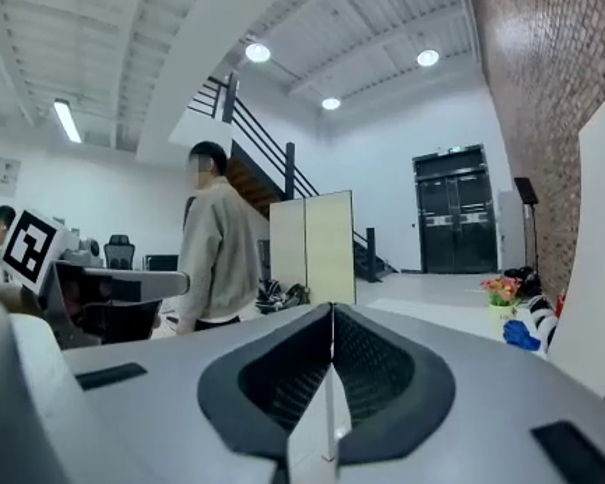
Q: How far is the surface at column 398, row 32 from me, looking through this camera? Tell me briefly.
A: Close to 3.02 m.
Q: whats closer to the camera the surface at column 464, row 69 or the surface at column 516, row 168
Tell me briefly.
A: The nearer one is the surface at column 516, row 168.
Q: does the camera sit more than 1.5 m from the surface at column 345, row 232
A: yep
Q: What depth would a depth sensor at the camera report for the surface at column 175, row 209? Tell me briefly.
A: It's roughly 4.04 m from the lens.
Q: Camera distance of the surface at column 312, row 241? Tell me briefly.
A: I'd estimate 3.45 m.
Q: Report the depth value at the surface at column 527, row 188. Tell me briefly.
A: About 1.71 m.
